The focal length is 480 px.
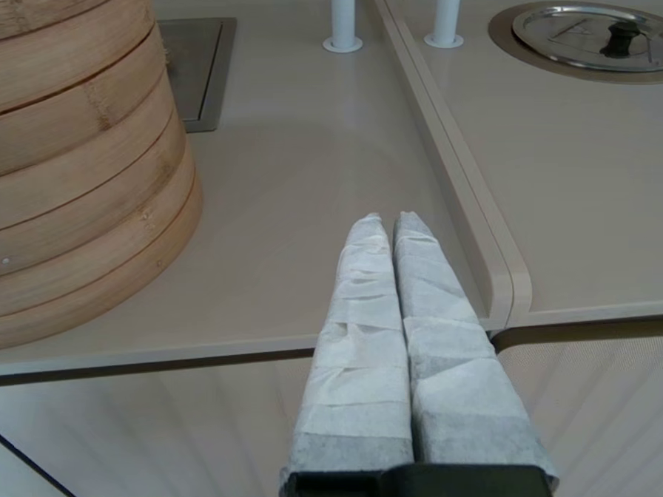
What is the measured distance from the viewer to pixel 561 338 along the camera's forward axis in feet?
1.007

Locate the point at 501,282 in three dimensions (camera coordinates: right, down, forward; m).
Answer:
(0.109, 0.021, 0.301)

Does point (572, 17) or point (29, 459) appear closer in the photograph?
point (29, 459)

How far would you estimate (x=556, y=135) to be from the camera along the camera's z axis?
1.435 ft

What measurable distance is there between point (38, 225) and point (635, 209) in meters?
0.419

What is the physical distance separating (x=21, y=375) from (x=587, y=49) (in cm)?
64.1

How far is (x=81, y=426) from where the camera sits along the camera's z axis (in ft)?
1.144

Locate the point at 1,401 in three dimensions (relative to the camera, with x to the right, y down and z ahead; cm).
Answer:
(-22.0, 10.2, 32.3)

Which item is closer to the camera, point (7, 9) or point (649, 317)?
point (7, 9)

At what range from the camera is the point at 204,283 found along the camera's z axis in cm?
34.8

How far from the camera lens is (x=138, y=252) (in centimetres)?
33.1

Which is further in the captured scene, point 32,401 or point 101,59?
point 32,401

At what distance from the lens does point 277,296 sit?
1.100 feet

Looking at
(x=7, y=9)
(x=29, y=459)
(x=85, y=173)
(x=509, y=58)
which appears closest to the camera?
(x=7, y=9)

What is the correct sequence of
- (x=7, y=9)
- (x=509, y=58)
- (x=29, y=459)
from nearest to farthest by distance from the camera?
(x=7, y=9)
(x=29, y=459)
(x=509, y=58)

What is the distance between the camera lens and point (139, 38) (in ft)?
0.943

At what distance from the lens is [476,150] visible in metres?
0.427

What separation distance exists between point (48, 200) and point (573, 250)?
1.141 feet

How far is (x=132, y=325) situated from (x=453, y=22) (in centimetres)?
49.4

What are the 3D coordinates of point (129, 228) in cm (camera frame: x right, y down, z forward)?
(-13.4, -1.3, 32.0)

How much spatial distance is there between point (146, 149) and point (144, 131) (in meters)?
0.012

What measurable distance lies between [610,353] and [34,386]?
15.04 inches

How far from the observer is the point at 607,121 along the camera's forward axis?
446 millimetres
